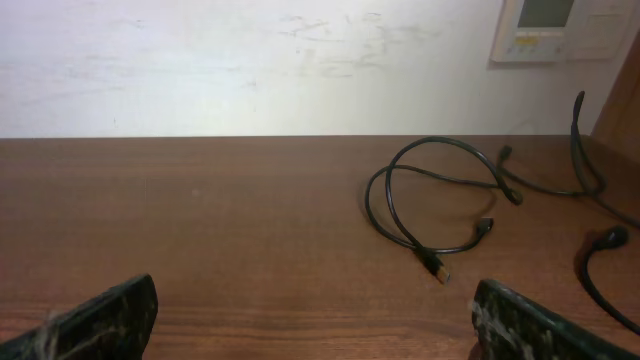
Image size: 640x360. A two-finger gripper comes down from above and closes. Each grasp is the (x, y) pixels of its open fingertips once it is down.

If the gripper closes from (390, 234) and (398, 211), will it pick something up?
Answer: No

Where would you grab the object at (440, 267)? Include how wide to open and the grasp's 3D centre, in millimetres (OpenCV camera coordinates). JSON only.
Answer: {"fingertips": [[391, 238], [418, 234]], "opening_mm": 33, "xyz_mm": [98, 65, 362]}

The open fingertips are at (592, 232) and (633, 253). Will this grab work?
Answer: Yes

